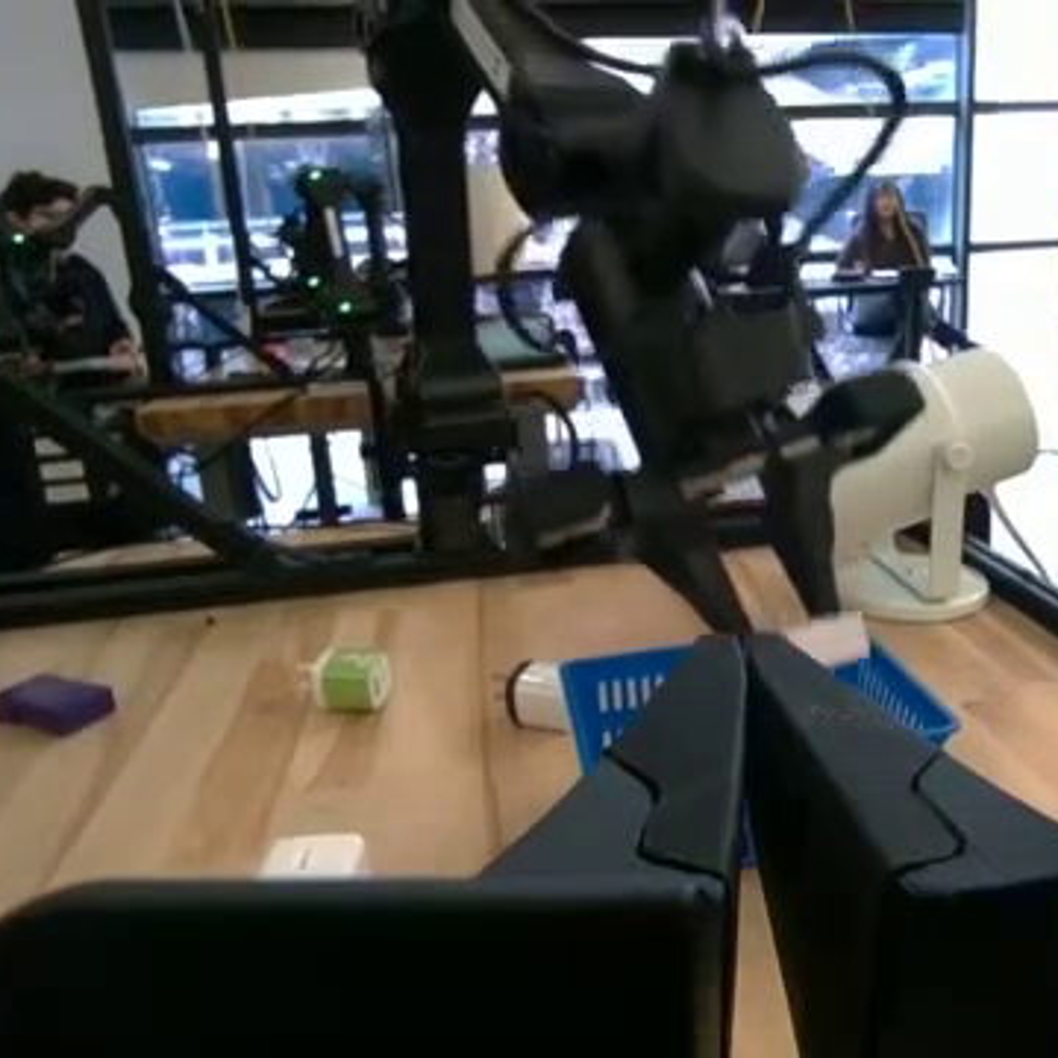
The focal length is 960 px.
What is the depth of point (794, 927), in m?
0.082
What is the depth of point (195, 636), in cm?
65.9
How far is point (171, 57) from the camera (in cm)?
339.2
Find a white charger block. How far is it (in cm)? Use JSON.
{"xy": [321, 853], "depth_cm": 37.7}
